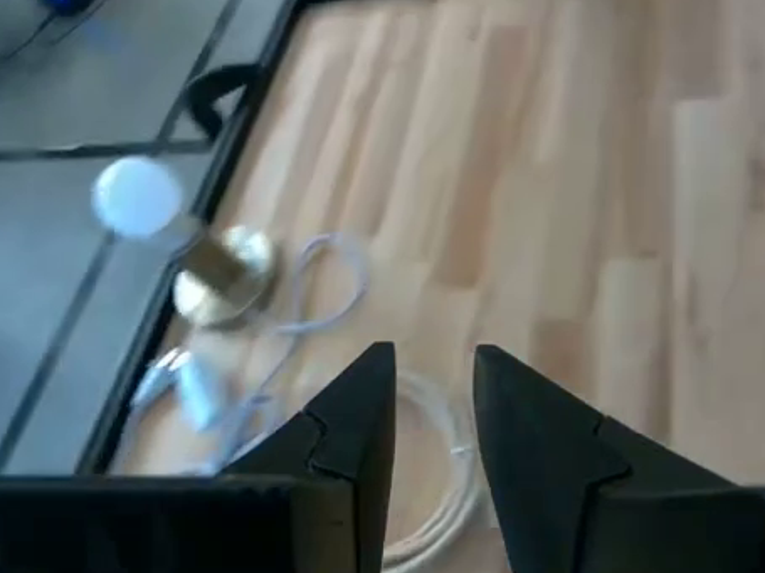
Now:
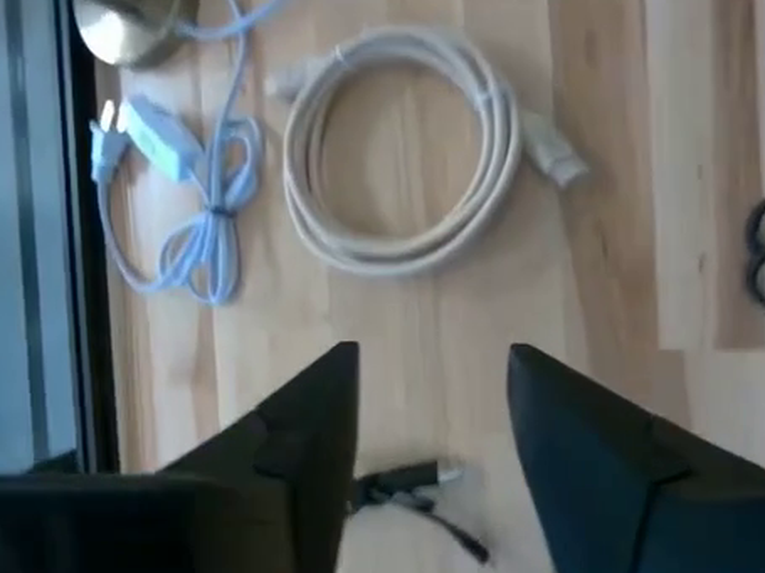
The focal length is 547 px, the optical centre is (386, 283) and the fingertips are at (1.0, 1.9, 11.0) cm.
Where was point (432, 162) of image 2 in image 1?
[409, 484]
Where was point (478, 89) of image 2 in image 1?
[455, 442]
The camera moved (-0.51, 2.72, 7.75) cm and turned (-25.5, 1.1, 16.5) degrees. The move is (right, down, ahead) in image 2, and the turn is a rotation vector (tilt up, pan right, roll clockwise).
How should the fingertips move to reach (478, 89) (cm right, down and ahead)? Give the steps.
Match in image 1: (455, 442)
Lens distortion: small
Without the rotation = (455, 442) rotated by (25.5, -1.1, -16.5) degrees = (450, 173)
Disparity in y = 173 - 89 = 84 px
Pixels from centre = 173 - 283 = -110 px
Depth = (focal length * move down - pixels from centre * move ahead) / disparity = (547 * 2.72 - (-110) * 7.75) / 84 = (1487.84 - (-852.5)) / 84 = 2340.34 / 84 = 27.9 cm
Right of the camera = (x - centre x) * depth / focal length = (478 - 386) * 27.9 / 547 = 4.7 cm
Down from the camera = (y - centre y) * depth / focal length = (89 - 283) * 27.9 / 547 = -9.9 cm
Offset = (right, down, depth) - fingertips = (4.7, -9.9, 27.9) - (1.0, 1.9, 11.0) = (3.7, -11.8, 16.9) cm
Would the fingertips close on that exact spot? no
